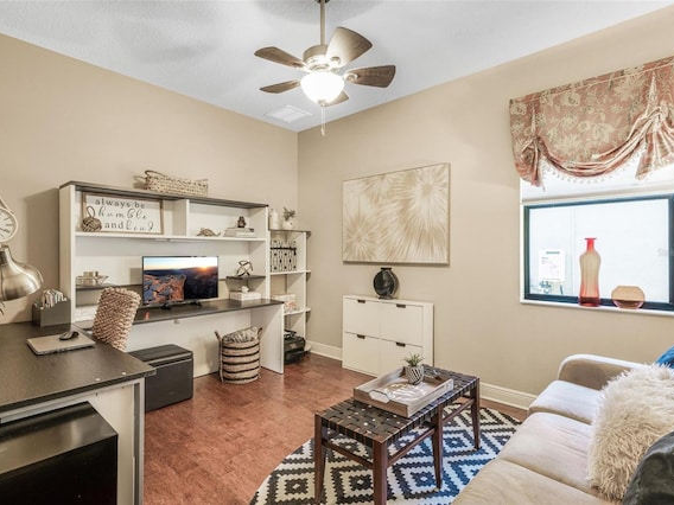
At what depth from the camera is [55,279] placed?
275 cm

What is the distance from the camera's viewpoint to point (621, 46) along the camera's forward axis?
103 inches

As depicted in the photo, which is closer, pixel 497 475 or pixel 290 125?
pixel 497 475

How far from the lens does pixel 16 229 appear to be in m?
2.56

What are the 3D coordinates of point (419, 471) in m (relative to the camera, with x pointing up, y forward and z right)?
(-1.27, 2.13, 0.47)

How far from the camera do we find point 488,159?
320cm

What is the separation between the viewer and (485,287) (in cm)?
324

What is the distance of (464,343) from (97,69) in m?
3.99

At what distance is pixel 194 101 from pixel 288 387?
3.00m

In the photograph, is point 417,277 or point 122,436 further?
point 417,277

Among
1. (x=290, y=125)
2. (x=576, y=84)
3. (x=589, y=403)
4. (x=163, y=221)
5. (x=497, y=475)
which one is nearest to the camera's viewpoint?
(x=497, y=475)

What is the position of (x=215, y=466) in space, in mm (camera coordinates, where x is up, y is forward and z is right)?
(-1279, 2136, -729)

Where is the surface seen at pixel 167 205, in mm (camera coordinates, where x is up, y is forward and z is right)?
(445, 3373, -1609)

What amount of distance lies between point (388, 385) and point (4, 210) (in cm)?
296

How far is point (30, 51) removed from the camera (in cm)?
264

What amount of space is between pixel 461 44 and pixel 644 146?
4.69 ft

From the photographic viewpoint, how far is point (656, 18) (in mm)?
2497

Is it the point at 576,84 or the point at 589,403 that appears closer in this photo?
the point at 589,403

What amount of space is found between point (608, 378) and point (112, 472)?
2.53 m

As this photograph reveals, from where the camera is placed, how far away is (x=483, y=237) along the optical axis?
10.6 ft

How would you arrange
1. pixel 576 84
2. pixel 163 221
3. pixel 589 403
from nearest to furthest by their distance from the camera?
1. pixel 589 403
2. pixel 576 84
3. pixel 163 221

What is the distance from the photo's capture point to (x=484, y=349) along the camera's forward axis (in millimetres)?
3248

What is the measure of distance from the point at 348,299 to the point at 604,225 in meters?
2.33
